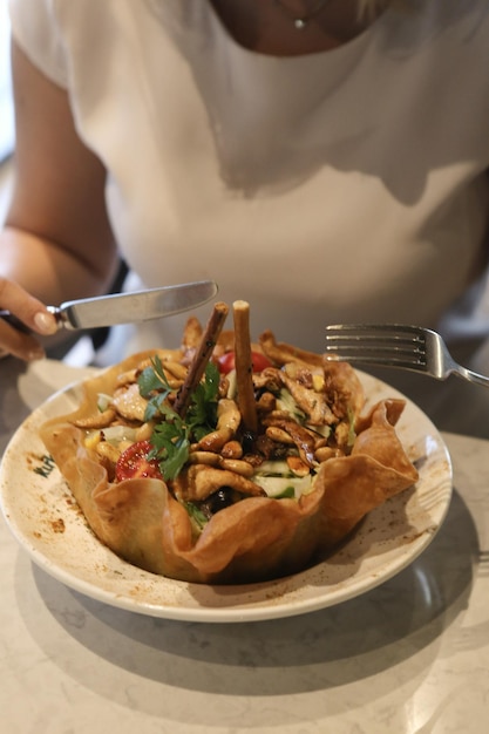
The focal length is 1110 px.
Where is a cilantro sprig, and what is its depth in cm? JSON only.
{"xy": [171, 421], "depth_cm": 60.4}
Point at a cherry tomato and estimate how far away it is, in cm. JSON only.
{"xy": [255, 361], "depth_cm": 66.7}
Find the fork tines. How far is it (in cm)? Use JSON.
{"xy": [377, 344], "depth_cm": 63.9}
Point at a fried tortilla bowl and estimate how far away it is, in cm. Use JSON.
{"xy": [209, 467], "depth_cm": 58.0}
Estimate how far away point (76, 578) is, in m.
0.553
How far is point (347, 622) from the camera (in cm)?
58.2
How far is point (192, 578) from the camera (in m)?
0.568
